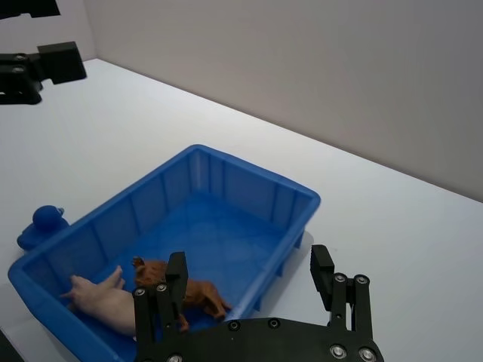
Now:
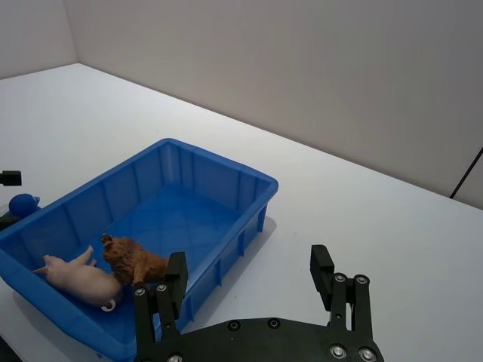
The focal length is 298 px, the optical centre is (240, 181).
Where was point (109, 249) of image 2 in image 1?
[142, 275]
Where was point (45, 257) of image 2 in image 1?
[72, 278]
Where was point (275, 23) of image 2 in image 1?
[311, 16]
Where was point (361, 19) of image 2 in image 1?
[412, 11]
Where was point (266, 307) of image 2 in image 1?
hidden
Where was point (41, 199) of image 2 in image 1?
[65, 211]
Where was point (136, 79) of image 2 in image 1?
[157, 76]
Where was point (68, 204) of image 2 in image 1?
[95, 220]
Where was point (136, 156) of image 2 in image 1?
[165, 165]
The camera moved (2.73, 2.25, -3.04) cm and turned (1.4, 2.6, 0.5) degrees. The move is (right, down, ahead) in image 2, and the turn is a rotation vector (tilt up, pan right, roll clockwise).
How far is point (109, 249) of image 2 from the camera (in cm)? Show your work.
Match in image 1: (142, 275)
Lens distortion: small
Without the rotation = (142, 275) rotated by (-1.4, -2.6, -0.5) degrees = (127, 286)
Parallax in y = 286 - 249 = 37 px
Pixels from centre = 286 - 181 = 105 px
Depth = (focal length × move down - pixels from centre × move ahead) / parallax = (298 × 2.25 - 105 × (-3.04)) / 37 = (670.5 - (-319.2)) / 37 = 989.7 / 37 = 26.7 cm
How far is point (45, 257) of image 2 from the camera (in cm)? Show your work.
Match in image 1: (72, 278)
Lens distortion: small
Without the rotation = (72, 278) rotated by (-1.4, -2.6, -0.5) degrees = (53, 290)
Parallax in y = 290 - 257 = 33 px
Pixels from centre = 290 - 181 = 109 px
Depth = (focal length × move down - pixels from centre × move ahead) / parallax = (298 × 2.25 - 109 × (-3.04)) / 33 = (670.5 - (-331.36)) / 33 = 1001.86 / 33 = 30.4 cm
